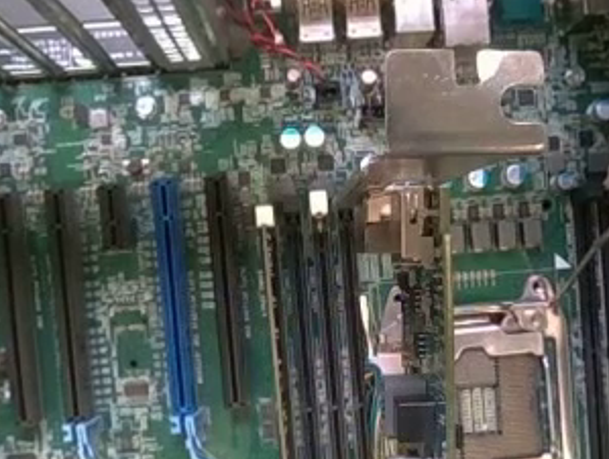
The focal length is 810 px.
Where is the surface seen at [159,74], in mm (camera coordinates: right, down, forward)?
(-56, -59, 322)

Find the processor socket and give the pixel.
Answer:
[506, 392]

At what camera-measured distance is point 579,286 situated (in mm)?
315

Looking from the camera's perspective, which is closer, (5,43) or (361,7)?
(5,43)

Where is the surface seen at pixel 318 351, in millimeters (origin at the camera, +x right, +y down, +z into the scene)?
(6, 48, 312)

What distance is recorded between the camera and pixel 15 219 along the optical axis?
31.6 cm

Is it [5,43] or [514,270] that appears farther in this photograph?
[514,270]

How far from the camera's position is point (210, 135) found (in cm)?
32.0

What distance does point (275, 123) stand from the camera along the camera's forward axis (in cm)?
31.9

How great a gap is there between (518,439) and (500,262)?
0.071 metres

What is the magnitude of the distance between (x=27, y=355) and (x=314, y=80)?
0.152 m

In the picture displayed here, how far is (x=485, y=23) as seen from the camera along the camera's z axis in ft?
0.961

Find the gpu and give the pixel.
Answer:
(418, 406)

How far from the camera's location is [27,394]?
307 mm

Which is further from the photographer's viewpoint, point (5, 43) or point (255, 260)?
point (255, 260)

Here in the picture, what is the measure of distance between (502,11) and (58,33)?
0.162m

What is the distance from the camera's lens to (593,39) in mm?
322

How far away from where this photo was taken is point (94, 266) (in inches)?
12.50

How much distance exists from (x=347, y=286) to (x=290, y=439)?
0.210ft
